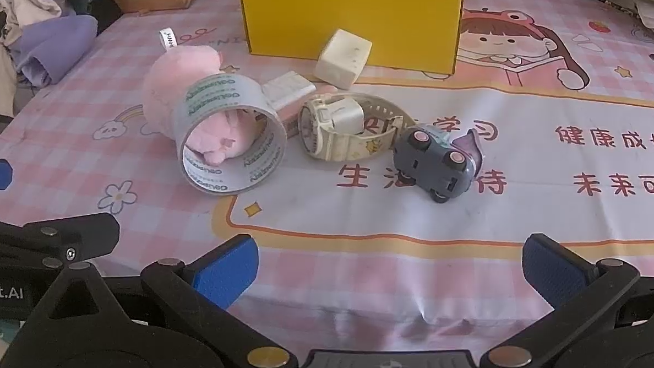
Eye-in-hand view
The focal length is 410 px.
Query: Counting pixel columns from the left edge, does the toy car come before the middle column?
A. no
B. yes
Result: A. no
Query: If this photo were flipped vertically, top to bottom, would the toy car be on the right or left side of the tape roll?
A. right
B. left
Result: A. right
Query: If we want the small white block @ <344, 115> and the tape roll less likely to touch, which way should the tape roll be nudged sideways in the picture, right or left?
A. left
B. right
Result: A. left
